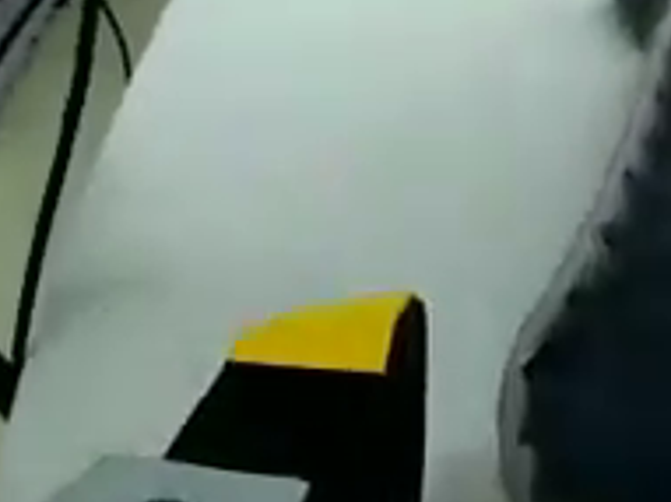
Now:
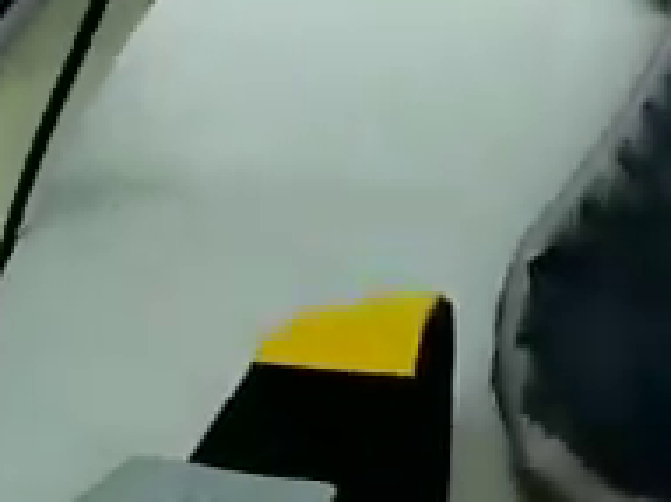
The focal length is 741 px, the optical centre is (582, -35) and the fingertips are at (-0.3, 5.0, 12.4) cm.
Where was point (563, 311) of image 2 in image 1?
[561, 406]
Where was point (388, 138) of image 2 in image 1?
[373, 212]
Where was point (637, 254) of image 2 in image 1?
[626, 327]
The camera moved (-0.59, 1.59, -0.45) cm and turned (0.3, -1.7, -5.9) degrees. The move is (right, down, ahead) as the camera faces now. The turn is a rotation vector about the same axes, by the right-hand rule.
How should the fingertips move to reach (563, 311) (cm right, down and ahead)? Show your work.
Match in image 1: (561, 406)
Lens distortion: too large to triangulate
Estimated depth ≈ 14.0 cm
Right of the camera ≈ -0.4 cm
Down from the camera ≈ 7.1 cm
Offset = (right, down, depth) − fingertips = (-0.4, 7.1, 14.0) − (-0.3, 5.0, 12.4) = (-0.1, 2.1, 1.6) cm
Would the fingertips close on that exact spot? no
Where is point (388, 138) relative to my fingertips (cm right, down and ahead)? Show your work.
Match in image 1: (373, 212)
Lens distortion: too large to triangulate
Estimated depth ≈ 20.6 cm
Right of the camera ≈ -5.6 cm
Down from the camera ≈ 5.0 cm
Offset = (right, down, depth) − fingertips = (-5.6, 5.0, 20.6) − (-0.3, 5.0, 12.4) = (-5.3, 0.0, 8.2) cm
Would the fingertips close on that exact spot? no
